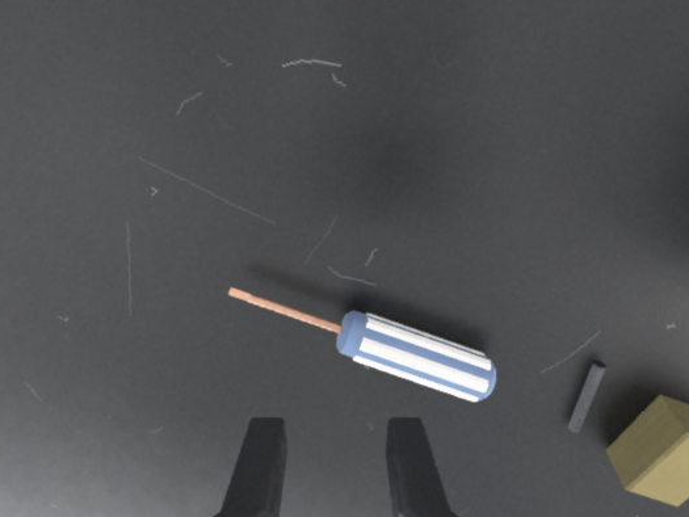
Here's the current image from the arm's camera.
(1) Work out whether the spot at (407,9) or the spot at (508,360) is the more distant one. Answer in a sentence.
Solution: Comparing the spot at (508,360) and the spot at (407,9), the more distant object is the spot at (508,360).
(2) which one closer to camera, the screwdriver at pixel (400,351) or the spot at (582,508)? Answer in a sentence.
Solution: Out of the screwdriver at pixel (400,351) and the spot at (582,508), closest to the camera is the screwdriver at pixel (400,351).
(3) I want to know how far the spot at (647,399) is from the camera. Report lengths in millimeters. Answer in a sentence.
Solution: Measured from the camera, the spot at (647,399) is 220 millimeters away.
